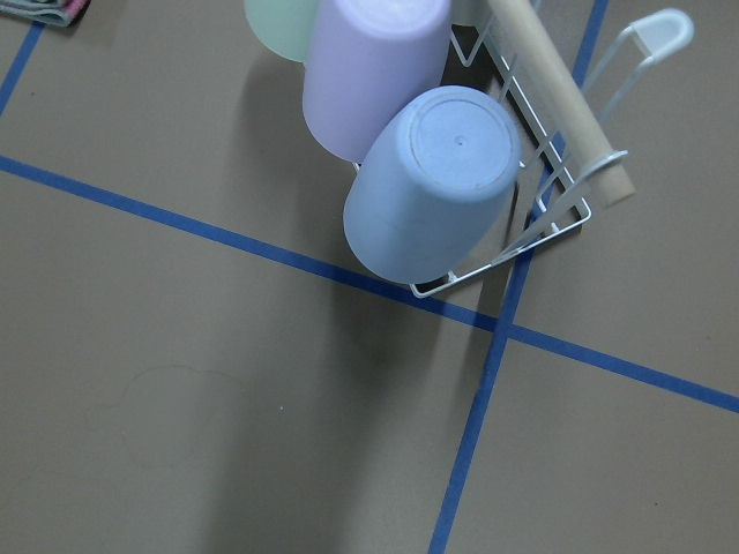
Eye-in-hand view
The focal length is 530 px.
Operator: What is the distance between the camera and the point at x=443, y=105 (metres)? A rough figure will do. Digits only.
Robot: 0.22
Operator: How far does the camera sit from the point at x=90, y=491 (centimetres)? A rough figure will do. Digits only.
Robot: 35
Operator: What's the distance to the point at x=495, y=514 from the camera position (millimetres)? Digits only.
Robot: 342
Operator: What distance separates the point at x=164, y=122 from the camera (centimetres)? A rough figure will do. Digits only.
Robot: 39
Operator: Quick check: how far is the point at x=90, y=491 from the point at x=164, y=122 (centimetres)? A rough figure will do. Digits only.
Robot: 26
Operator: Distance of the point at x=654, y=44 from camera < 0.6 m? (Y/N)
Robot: Y
